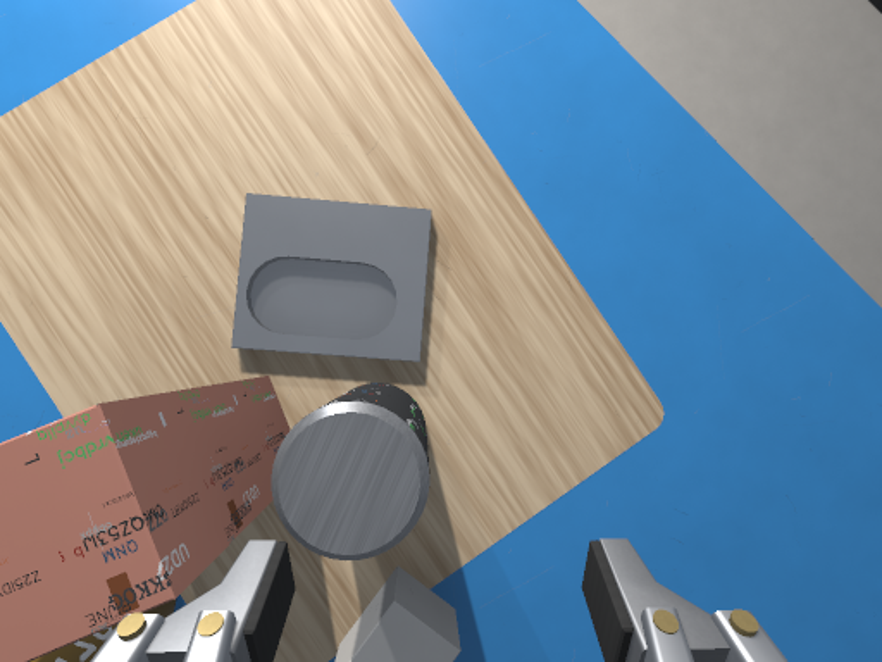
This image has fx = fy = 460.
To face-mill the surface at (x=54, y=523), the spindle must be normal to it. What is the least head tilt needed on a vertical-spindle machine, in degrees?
0 degrees
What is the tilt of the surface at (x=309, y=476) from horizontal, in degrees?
0 degrees
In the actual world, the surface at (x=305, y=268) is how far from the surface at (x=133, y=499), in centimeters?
19.2 cm
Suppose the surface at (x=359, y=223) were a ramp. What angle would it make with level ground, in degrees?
0 degrees
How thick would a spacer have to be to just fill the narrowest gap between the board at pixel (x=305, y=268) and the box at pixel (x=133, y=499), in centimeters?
1.7 cm
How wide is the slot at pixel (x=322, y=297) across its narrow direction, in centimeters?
5.1 cm
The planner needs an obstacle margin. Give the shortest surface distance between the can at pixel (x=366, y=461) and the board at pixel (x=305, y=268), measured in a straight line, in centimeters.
1.6 cm
